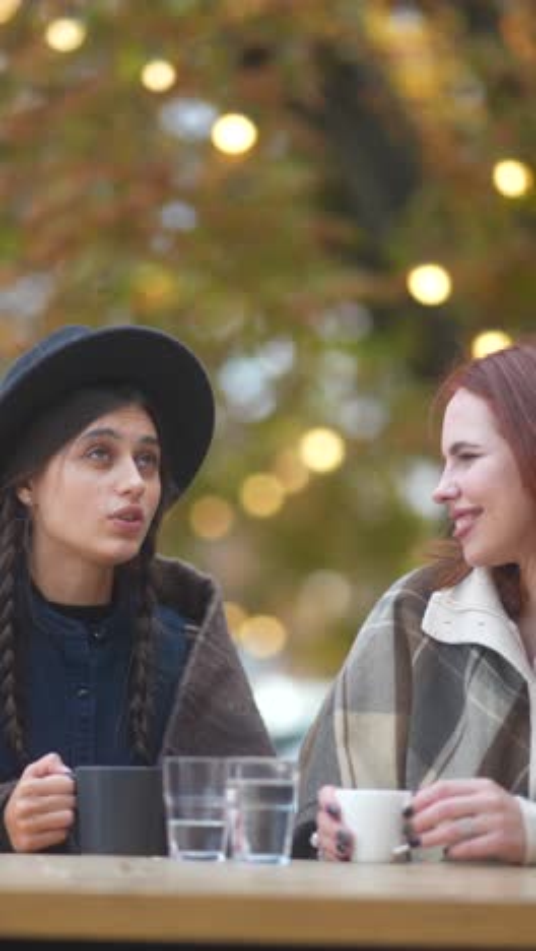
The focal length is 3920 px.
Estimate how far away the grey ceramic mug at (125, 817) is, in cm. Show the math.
Edges: (75, 812), (165, 812)
Actual span ≈ 11.6 cm
Apparent span = 165 − 75 = 90 px
Depth = focal length × actual span ÷ apparent span = 3920 × 11.6 ÷ 90 = 505.2 cm
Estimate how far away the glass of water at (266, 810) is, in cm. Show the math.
Edges: (262, 757), (262, 863)
Actual span ≈ 12.6 cm
Apparent span = 863 − 757 = 106 px
Depth = focal length × actual span ÷ apparent span = 3920 × 12.6 ÷ 106 = 466.0 cm
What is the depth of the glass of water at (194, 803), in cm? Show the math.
Edges: (194, 757), (194, 860)
Actual span ≈ 12.4 cm
Apparent span = 860 − 757 = 103 px
Depth = focal length × actual span ÷ apparent span = 3920 × 12.4 ÷ 103 = 471.9 cm
